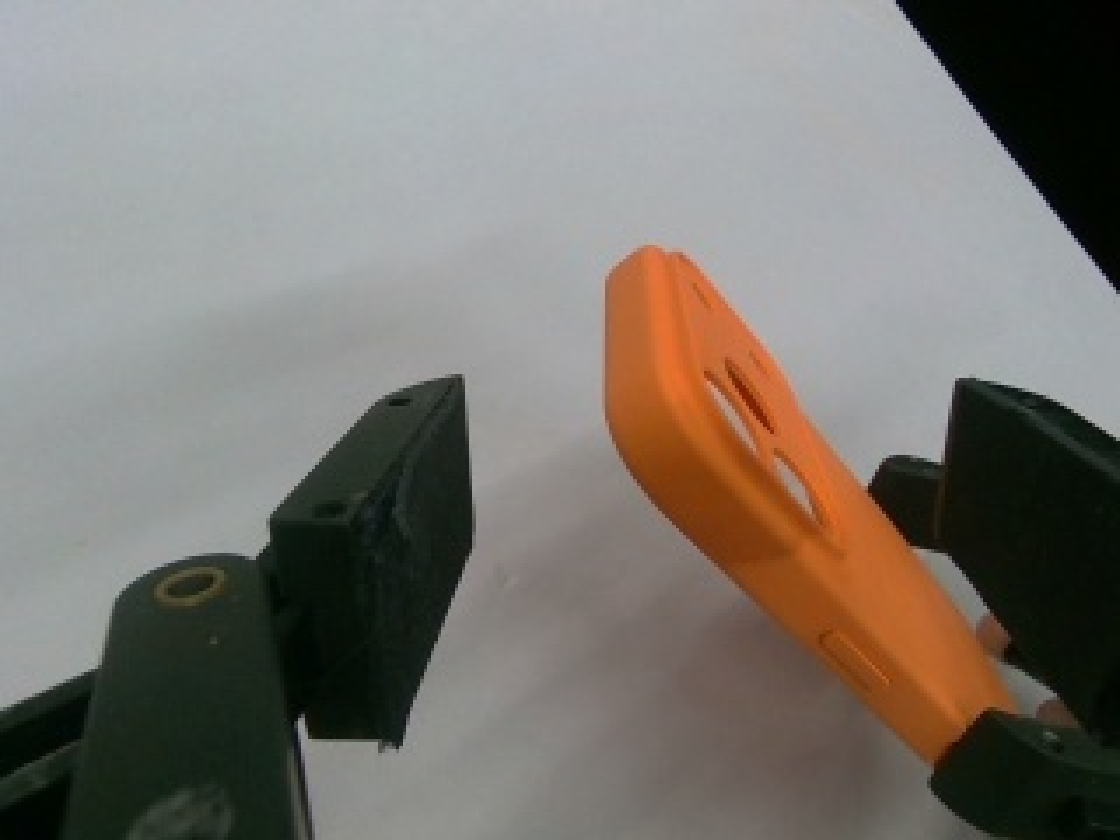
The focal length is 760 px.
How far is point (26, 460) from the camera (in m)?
0.16
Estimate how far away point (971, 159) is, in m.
0.41
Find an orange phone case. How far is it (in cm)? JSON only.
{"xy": [747, 481], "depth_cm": 10.9}
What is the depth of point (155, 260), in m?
0.19
